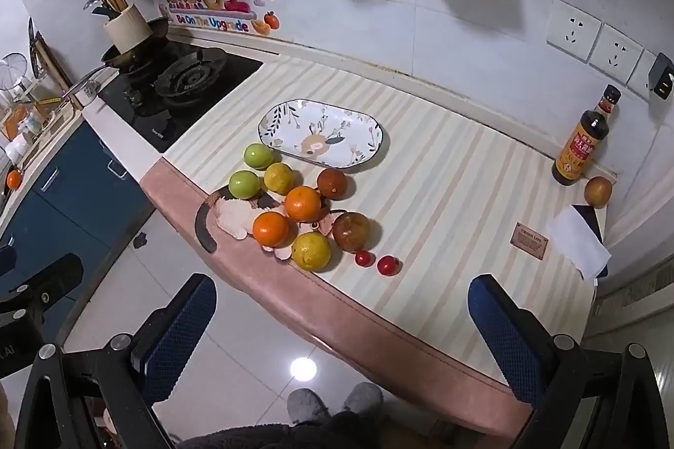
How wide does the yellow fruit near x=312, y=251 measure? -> ~2.4 inches.
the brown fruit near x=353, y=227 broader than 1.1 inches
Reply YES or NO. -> YES.
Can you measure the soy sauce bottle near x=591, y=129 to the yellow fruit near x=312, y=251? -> ~21.2 inches.
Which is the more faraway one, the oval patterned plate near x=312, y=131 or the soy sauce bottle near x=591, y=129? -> The oval patterned plate.
